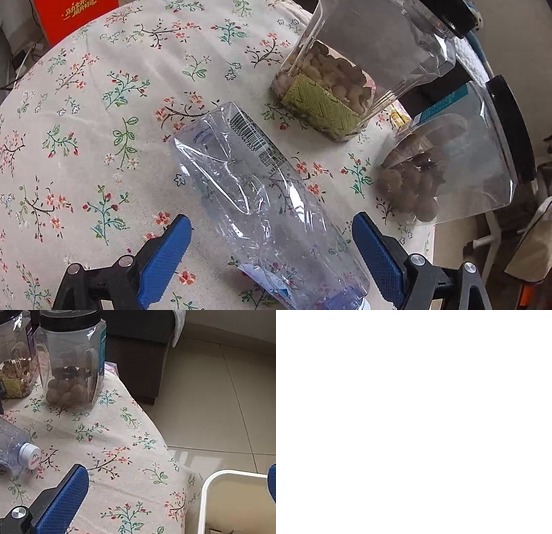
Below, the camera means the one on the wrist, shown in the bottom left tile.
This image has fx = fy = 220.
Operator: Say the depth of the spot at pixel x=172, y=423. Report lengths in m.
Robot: About 0.705 meters
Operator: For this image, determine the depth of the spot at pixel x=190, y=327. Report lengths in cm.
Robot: About 109.7 centimeters
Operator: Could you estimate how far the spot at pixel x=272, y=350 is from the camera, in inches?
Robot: About 42.7 inches
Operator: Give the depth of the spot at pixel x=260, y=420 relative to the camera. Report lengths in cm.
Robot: About 73.8 centimeters
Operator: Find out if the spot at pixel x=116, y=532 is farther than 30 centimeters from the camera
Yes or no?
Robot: No
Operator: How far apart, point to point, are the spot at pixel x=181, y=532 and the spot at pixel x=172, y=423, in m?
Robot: About 0.487 meters
